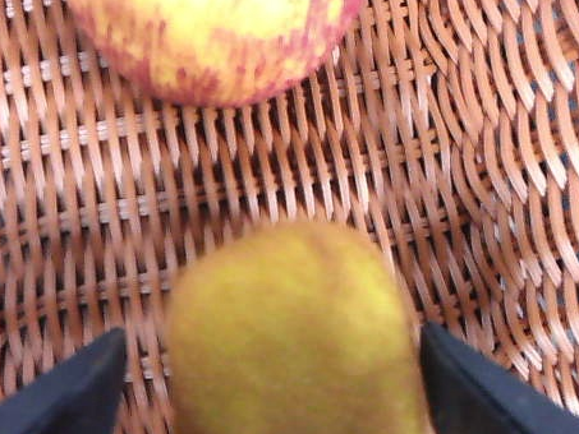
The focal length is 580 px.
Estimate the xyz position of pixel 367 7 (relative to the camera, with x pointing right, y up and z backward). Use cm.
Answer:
(2.4, 6.4, -17.6)

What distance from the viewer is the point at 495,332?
6.37 inches

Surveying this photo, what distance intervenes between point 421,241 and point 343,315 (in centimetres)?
6.2

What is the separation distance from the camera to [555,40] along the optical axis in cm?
13.6

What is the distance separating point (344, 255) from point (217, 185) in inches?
2.29

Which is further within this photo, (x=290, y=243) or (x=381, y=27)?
(x=381, y=27)

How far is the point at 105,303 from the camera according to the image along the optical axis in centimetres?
15.4

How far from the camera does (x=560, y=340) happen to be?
0.14 m

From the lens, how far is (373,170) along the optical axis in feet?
0.54

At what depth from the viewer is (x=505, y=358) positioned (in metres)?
0.16

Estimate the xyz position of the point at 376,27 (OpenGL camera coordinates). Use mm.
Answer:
(26, 57, -173)

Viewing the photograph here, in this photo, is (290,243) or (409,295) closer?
(290,243)

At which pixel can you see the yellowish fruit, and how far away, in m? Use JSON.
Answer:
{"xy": [297, 368], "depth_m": 0.106}

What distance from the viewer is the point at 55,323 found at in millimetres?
151

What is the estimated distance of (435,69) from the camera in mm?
170

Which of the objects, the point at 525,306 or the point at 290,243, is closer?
the point at 290,243

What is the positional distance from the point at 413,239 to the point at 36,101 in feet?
0.37
